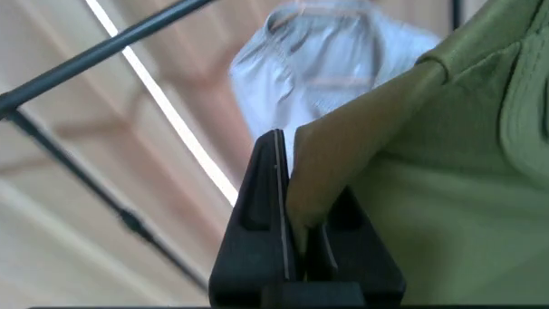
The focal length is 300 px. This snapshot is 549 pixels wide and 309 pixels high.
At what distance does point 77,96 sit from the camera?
62.3 centimetres

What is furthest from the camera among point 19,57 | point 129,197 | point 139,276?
point 139,276

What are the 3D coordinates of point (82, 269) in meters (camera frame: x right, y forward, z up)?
(-0.606, 0.922, -0.364)

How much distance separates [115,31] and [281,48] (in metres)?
0.311

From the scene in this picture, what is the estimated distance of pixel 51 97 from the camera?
1.932ft

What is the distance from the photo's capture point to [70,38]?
0.555 metres

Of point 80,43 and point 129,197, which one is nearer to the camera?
point 80,43

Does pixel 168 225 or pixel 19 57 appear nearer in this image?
pixel 19 57

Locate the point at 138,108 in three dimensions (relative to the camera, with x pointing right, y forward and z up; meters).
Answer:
(-0.301, 0.650, 0.102)

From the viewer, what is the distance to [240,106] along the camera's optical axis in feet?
2.290

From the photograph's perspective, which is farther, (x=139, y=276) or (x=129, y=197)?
(x=139, y=276)

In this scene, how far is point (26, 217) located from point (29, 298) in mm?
355

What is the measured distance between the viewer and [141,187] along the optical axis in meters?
0.775

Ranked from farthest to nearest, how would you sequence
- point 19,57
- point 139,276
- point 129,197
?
point 139,276 → point 129,197 → point 19,57

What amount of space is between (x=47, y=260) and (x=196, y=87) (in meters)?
0.697

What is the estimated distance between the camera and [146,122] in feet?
2.243

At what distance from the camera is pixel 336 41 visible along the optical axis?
0.504 m

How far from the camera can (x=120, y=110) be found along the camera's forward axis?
0.678 m

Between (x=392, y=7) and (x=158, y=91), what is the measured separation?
22.66 inches

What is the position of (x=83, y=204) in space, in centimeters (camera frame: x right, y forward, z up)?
(-49.9, 76.4, -13.0)

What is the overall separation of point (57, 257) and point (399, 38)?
40.96 inches

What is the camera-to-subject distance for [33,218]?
745 mm

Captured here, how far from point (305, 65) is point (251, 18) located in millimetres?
189
